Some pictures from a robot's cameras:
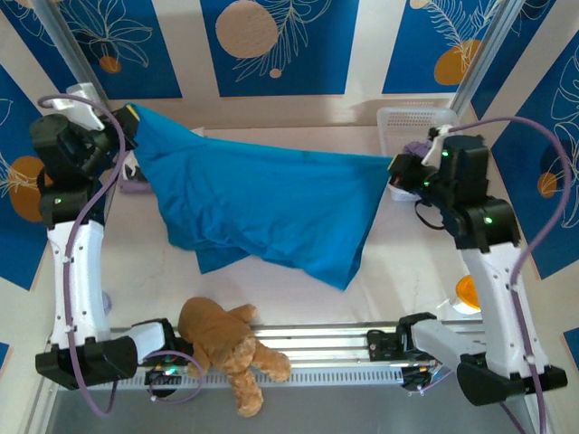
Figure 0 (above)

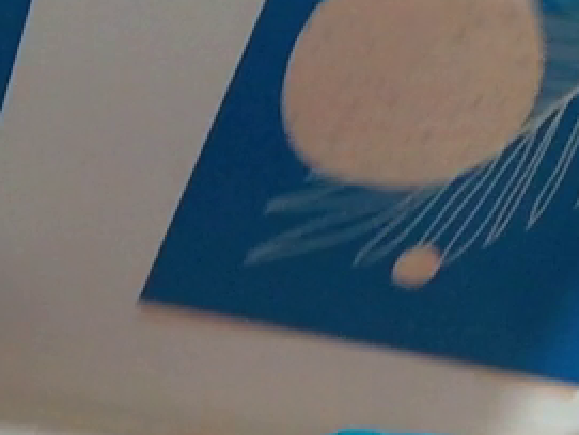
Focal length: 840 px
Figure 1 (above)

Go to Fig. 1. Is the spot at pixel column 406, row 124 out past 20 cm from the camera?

Yes

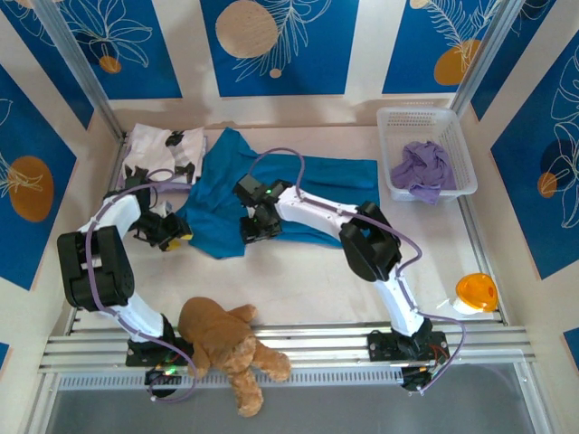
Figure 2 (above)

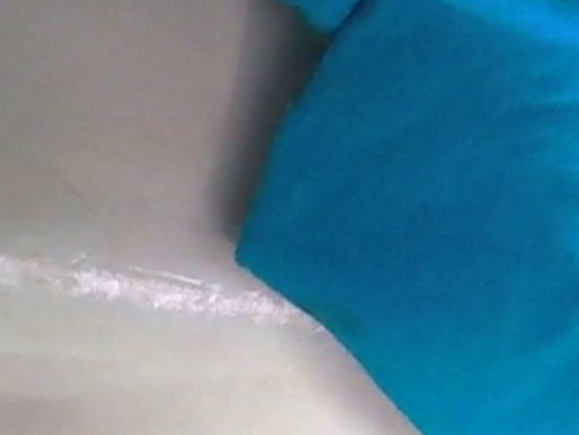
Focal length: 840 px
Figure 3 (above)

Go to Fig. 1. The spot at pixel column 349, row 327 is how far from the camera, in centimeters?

65.9

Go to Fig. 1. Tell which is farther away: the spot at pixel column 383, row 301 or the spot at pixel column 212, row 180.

spot at pixel column 383, row 301

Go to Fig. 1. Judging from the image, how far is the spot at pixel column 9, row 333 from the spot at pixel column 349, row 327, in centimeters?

25.3

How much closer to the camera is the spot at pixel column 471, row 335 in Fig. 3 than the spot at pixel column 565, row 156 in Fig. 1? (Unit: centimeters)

45.1

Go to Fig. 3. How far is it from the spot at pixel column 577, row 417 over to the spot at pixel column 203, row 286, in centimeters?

8.5

